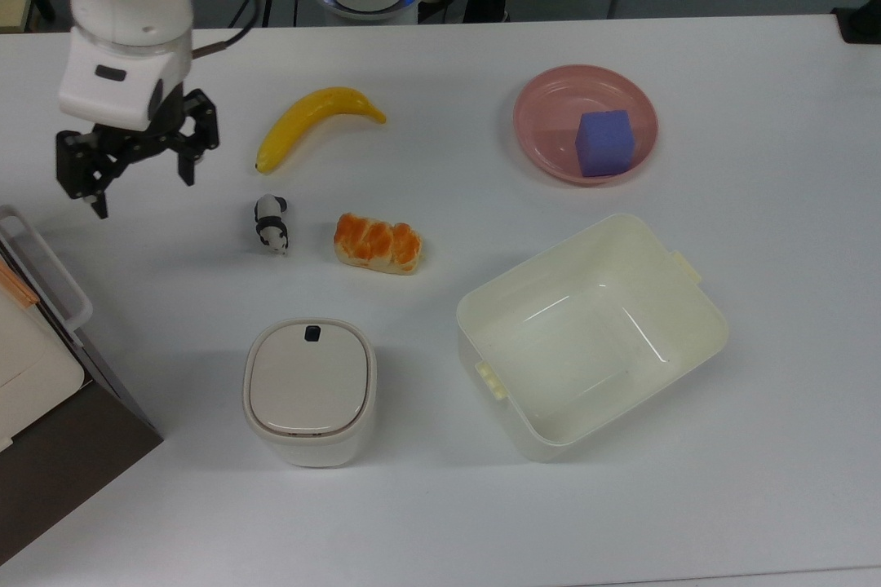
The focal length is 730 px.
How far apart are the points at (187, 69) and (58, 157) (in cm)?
14.7
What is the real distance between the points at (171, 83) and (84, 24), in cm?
7.2
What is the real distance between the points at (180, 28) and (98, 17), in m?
0.06
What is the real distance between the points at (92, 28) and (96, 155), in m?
0.16
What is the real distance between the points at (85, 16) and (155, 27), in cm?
4.8
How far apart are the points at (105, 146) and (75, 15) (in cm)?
12.5
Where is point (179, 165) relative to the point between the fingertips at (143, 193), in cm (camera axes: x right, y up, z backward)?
3.1, 3.1, -1.5
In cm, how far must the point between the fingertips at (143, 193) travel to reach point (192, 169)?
5.4
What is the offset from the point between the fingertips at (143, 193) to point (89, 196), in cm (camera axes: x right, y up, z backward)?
-2.7, -1.1, 5.7
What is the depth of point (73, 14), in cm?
53.5
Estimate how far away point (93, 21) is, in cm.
52.2
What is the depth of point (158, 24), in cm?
53.1
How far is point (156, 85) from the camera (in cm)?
54.5
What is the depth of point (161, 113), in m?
0.61
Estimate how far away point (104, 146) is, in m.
0.63
